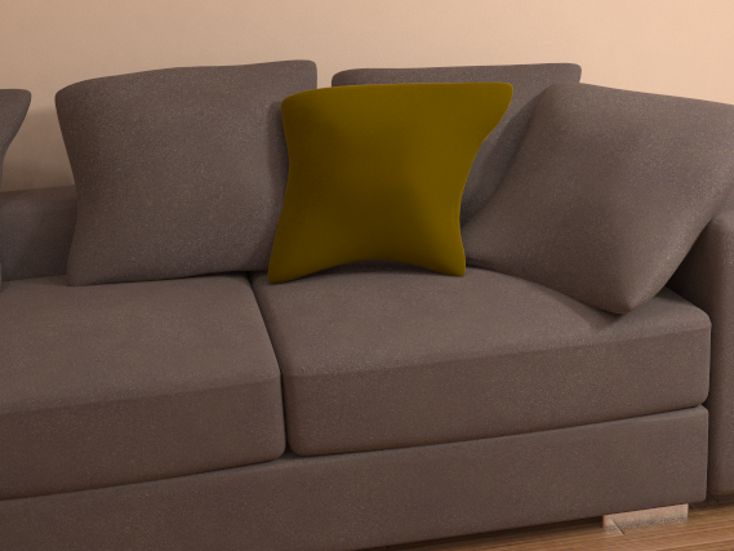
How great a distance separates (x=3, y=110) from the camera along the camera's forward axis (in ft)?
10.9

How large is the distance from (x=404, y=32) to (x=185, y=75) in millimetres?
891

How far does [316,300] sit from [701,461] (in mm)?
1021

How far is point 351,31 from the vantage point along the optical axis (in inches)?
151

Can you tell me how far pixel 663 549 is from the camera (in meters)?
2.77

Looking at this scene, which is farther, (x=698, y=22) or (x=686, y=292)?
(x=698, y=22)

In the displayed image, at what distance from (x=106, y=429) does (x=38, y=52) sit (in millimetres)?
1633

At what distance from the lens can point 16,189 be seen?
375cm

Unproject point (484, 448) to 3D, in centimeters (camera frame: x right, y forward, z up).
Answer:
(27, 271, -41)

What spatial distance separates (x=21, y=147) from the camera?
372 centimetres

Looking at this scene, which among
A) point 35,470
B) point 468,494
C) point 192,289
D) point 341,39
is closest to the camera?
point 35,470

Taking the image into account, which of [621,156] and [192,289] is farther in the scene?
[192,289]

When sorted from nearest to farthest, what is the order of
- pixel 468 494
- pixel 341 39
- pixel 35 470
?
pixel 35 470 < pixel 468 494 < pixel 341 39

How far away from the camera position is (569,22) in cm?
396

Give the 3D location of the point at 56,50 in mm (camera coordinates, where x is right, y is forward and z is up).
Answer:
(-1007, 3654, 727)

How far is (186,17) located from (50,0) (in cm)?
43

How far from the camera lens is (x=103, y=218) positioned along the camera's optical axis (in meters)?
3.17

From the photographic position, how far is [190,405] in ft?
8.29

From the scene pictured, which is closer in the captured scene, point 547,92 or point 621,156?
point 621,156

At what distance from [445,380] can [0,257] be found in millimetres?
1485

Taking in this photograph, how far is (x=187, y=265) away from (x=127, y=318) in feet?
1.29

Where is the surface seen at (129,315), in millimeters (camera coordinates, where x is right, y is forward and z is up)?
(-595, 2837, -100)

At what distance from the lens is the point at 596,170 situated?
9.39 ft
